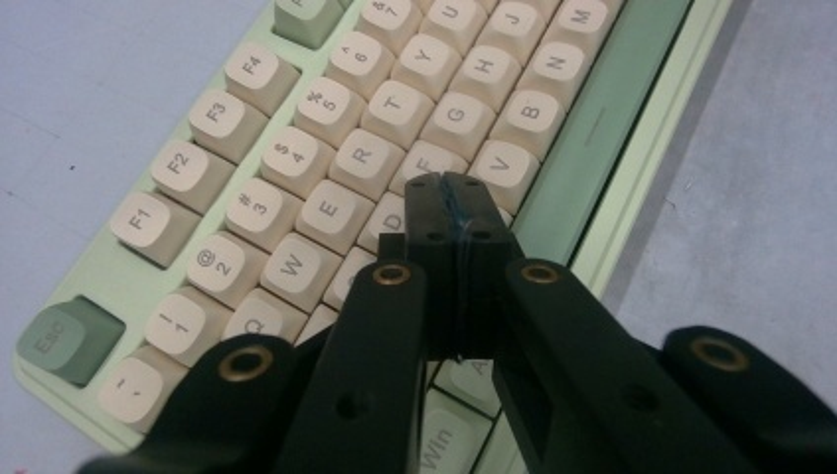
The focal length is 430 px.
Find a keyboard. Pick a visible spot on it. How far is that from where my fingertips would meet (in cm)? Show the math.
Where the fingertips would meet: at (437, 218), depth ≈ 10.8 cm
Keyboard: at (297, 149), depth ≈ 12.5 cm
Ahead = object depth - fingertip depth = 12.5 - 10.8 = 1.7 cm
Right of the fingertips ≈ -4.0 cm
Down from the fingertips ≈ -2.1 cm
Distance = sqrt(ahead^2 + right^2 + down^2) = sqrt(1.7^2 + (-4.0)^2 + (-2.1)^2) = 4.8 cm
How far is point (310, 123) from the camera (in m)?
0.128
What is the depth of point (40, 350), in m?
0.112
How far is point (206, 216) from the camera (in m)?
0.129
